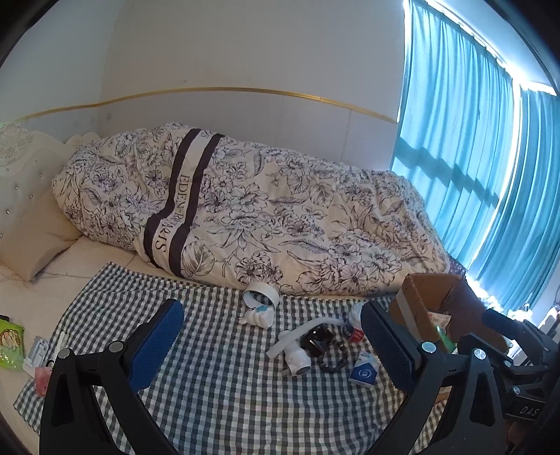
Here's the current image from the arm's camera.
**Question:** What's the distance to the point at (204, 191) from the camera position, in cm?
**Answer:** around 70.3 centimetres

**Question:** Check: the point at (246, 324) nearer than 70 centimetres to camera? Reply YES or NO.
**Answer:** YES

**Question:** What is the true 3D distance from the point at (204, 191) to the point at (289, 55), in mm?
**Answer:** around 940 millimetres

